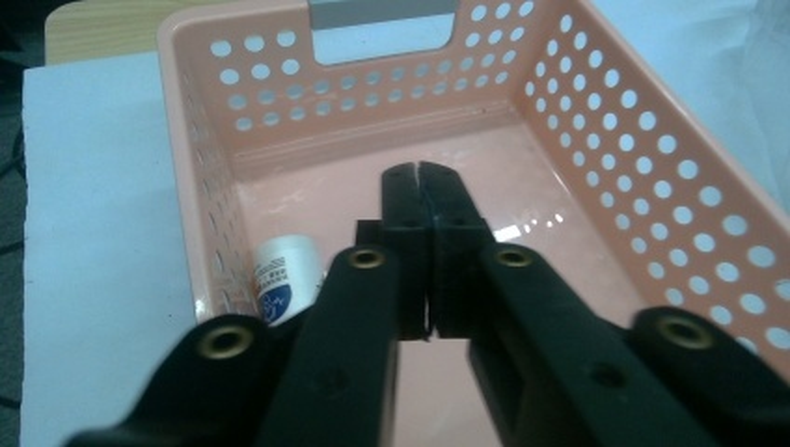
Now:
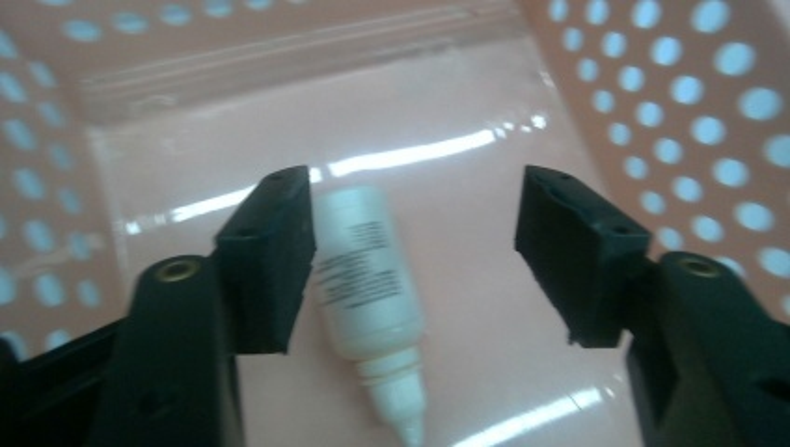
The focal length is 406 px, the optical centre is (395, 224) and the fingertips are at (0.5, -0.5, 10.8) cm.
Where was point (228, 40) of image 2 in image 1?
[323, 130]
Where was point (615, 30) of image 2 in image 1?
[578, 113]
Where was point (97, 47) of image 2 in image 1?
[249, 134]
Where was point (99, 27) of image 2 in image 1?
[254, 121]
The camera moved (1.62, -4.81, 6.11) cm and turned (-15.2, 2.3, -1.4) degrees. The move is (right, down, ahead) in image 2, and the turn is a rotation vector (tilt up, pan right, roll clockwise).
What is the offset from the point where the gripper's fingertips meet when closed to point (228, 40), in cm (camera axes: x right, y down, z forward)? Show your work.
Same point in image 1: (323, 130)
Lens distortion: small
Corrected for the turn = (323, 130) rotated by (15.2, -2.3, 1.4) degrees = (301, 2)
Shift in x = 301 - 228 = 73 px
Pixels from centre = 301 - 395 = -94 px
Depth = (focal length · move right - pixels from centre · move ahead) / shift = (406 · 1.62 - (-94) · 6.11) / 73 = (657.72 - (-574.34)) / 73 = 1232.06 / 73 = 16.9 cm
Right of the camera = (x - centre x) · depth / focal length = (228 - 395) · 16.9 / 406 = -7.0 cm
Down from the camera = (y - centre y) · depth / focal length = (40 - 224) · 16.9 / 406 = -7.7 cm
From the fingertips = (right, down, depth) - fingertips = (-7.0, -7.7, 16.9) - (0.5, -0.5, 10.8) = (-7.5, -7.2, 6.1) cm
Would the fingertips close on that exact spot? no
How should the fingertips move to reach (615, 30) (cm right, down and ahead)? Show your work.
Same point in image 1: (578, 113)
Lens distortion: small
Corrected for the turn = (578, 113) rotated by (15.2, -2.3, 1.4) degrees = (583, -7)
Shift in y = -7 - 30 = -37 px
Pixels from centre = -7 - 224 = -231 px
Depth = (focal length · move down - pixels from centre · move ahead) / shift = (406 · (-4.81) - (-231) · 6.11) / (-37) = (-1952.86 - (-1411.41)) / (-37) = -541.45 / (-37) = 14.6 cm
Right of the camera = (x - centre x) · depth / focal length = (615 - 395) · 14.6 / 406 = 7.9 cm
Down from the camera = (y - centre y) · depth / focal length = (30 - 224) · 14.6 / 406 = -7.0 cm
From the fingertips = (right, down, depth) - fingertips = (7.9, -7.0, 14.6) - (0.5, -0.5, 10.8) = (7.4, -6.5, 3.8) cm
Would the fingertips close on that exact spot? no
